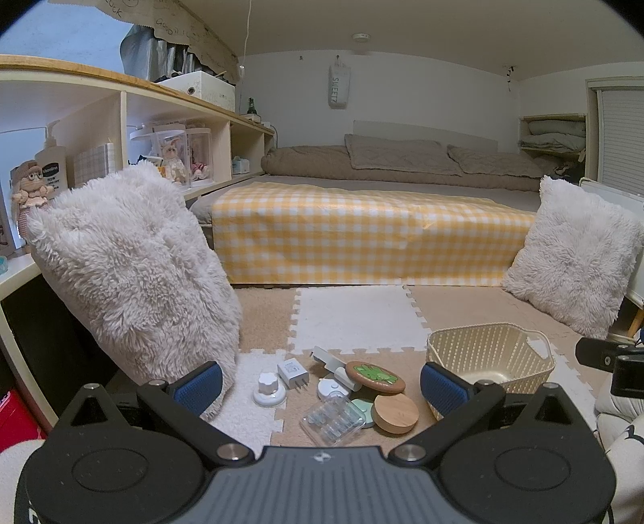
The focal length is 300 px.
How far would I have to move to get from the spot at (220,202) to the spot at (343,495) in a straight line (mm)? Format: JSON
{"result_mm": 780}
Is the separation between the spot at (223,259) and the camera under 500 mm? Format: JSON
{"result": false}
Check whether the distance from the camera to the spot at (216,177) exceeds 2000 mm. Format: JSON
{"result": false}
Compute the norm of the vector from the spot at (531,165) to the spot at (461,240). (Unit: mm) Format: JSON
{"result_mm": 1763}
What distance separates the spot at (461,240) from the camera (mm)? Format: JSON
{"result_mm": 728}
Compute the depth of the spot at (343,495) in camera coordinates. (Unit: mm) Format: JSON
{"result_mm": 48}
dist the spot at (223,259) to the spot at (227,144) (mm)? Format: JSON
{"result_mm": 563}
